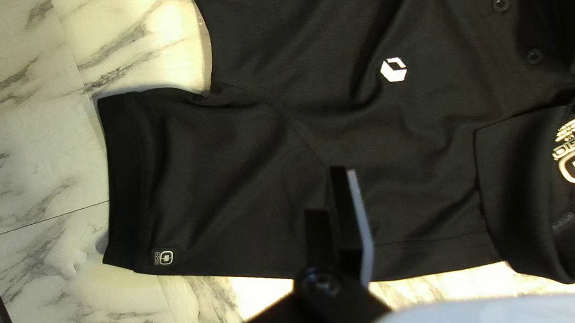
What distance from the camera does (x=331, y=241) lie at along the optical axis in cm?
11.8

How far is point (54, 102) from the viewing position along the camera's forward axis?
44.2 cm

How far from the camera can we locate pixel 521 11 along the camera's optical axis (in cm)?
39.9

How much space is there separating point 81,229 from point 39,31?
0.579 feet

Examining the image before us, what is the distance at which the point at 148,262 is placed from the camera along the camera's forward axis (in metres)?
0.448

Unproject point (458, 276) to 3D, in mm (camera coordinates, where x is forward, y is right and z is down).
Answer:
(438, 151, 102)

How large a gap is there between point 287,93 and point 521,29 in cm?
19.2

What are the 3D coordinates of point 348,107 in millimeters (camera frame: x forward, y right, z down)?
(423, 51, -45)

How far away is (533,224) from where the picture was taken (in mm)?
405

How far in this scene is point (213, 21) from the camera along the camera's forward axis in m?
0.420

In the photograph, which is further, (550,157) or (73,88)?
(73,88)

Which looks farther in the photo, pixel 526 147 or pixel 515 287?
pixel 515 287

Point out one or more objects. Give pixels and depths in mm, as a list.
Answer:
- shirt (272, 152): 431 mm

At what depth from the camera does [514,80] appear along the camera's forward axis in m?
0.407

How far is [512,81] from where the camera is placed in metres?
0.407

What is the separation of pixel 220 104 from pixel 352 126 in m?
0.114

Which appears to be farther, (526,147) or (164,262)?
(164,262)

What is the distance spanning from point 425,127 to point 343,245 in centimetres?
33.1
